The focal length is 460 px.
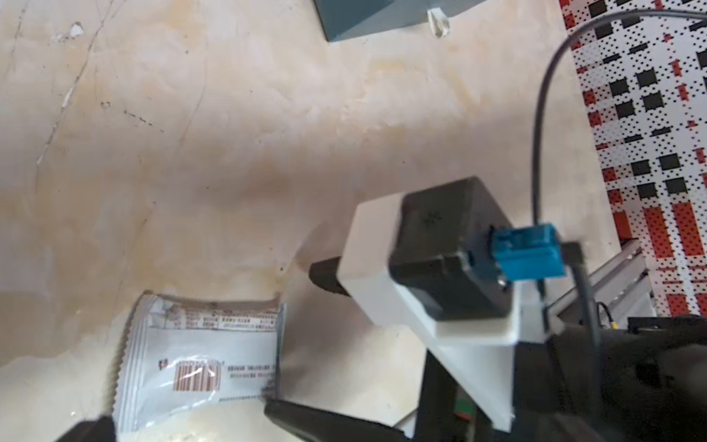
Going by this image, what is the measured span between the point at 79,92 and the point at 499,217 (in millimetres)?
190

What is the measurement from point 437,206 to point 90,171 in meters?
0.161

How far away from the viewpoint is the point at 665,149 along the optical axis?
638 mm

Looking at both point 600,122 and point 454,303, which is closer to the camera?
point 454,303

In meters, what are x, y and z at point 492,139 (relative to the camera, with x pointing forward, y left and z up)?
(0.452, -0.134, 0.076)

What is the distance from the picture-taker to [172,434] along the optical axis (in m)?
0.217

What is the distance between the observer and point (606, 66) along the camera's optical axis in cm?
66.2

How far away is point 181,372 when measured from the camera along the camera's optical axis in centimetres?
20.6

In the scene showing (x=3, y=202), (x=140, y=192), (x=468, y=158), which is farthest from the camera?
(x=468, y=158)

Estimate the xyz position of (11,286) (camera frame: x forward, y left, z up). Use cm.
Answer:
(17.9, 13.9, -2.5)

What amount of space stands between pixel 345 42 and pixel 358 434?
9.65 inches

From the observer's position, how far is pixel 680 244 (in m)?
0.651

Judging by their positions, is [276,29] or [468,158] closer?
[276,29]

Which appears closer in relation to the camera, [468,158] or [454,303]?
[454,303]

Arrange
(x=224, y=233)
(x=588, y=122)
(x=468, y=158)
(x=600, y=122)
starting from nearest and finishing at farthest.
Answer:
1. (x=224, y=233)
2. (x=468, y=158)
3. (x=588, y=122)
4. (x=600, y=122)

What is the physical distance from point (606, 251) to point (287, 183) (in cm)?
48.0

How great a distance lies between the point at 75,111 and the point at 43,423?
0.407 feet

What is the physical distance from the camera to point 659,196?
653mm

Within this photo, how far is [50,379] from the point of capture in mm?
185

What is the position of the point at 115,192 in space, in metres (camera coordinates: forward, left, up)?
(0.209, 0.113, 0.013)

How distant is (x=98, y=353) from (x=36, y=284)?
3.8 centimetres

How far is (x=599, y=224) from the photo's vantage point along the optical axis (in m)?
0.599

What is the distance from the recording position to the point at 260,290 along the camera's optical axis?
0.843ft
